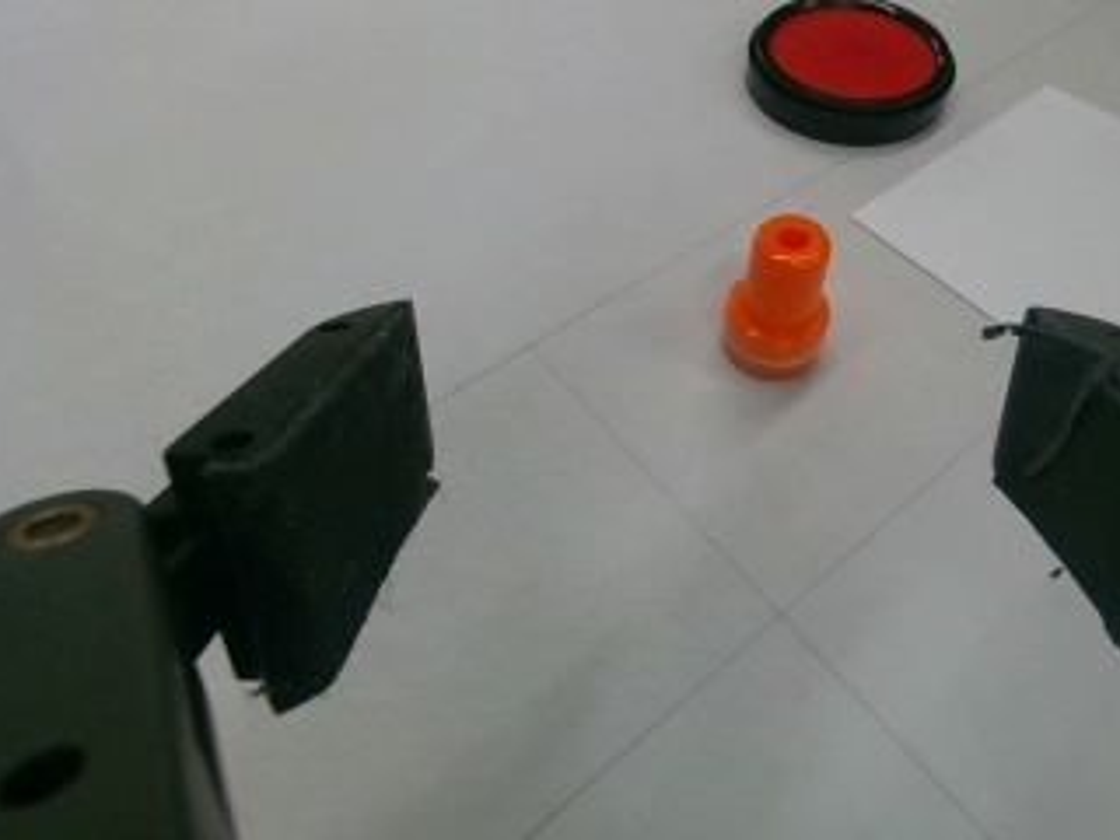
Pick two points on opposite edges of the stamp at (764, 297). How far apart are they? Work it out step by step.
Actual size ≈ 2.3 cm
Opposite edges: (729, 297), (824, 297)
Size in the image = 824 − 729 = 95 px
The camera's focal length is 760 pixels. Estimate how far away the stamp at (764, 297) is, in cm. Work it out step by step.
Distance from the camera = focal length × actual size ÷ size in the image = 760 × 2.3 ÷ 95 = 18.4 cm
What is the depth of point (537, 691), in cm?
14.7
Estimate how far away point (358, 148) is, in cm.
23.6
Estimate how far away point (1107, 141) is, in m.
0.25
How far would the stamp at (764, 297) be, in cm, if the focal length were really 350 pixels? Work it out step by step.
Distance from the camera = focal length × actual size ÷ size in the image = 350 × 2.3 ÷ 95 = 8.5 cm
